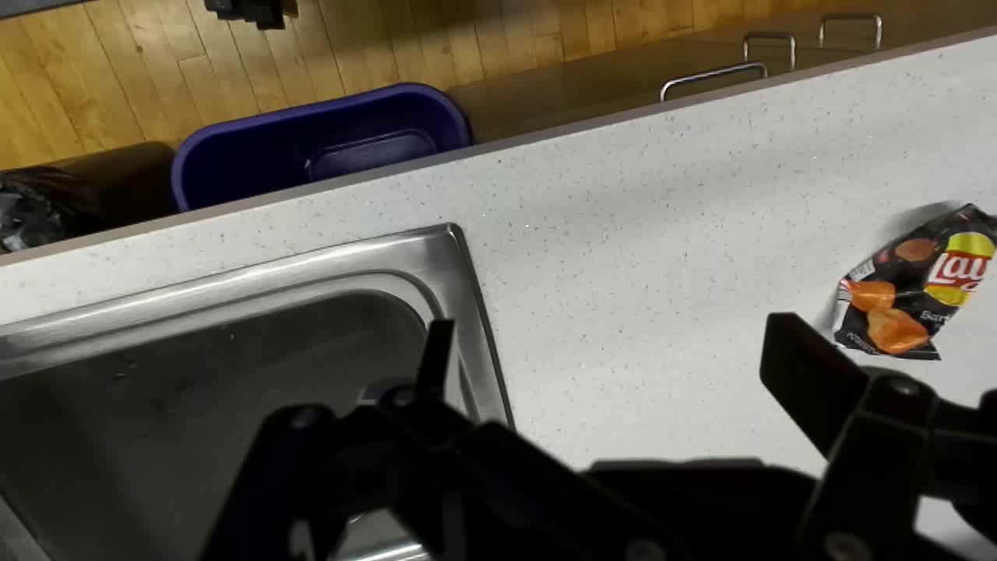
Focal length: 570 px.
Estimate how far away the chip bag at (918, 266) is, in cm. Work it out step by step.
Real size ≈ 12.8 cm
Edge pixels: (872, 353), (948, 213)
Size in pixels = √((948 − 872)² + (353 − 213)²) = 159 px
Depth = focal length × real size / size in pixels = 570 × 12.8 / 159 = 45.9 cm
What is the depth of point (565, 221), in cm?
43.1
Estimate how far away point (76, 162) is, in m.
0.982
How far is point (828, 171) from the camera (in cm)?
44.9
